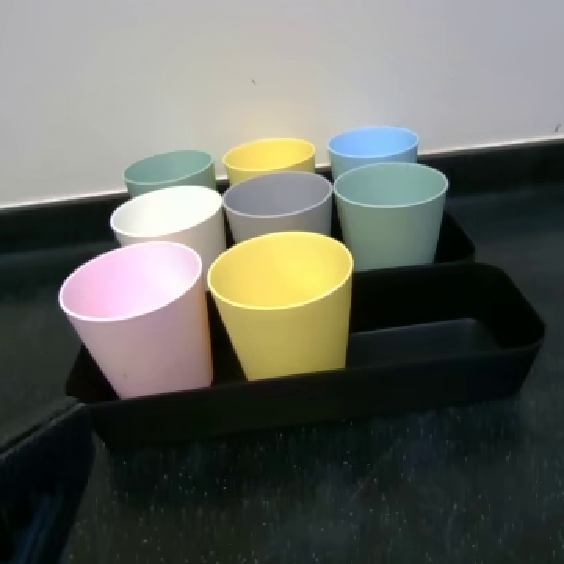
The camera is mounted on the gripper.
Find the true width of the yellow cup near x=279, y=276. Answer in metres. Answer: 0.064 metres
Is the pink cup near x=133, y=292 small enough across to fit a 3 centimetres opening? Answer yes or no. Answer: no
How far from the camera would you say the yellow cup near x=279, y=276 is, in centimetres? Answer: 30.0 centimetres
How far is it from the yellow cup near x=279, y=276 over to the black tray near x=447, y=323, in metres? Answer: 0.124 metres
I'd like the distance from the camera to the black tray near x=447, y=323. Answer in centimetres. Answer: 34.4 centimetres
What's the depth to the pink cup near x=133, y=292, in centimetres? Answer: 29.8 centimetres
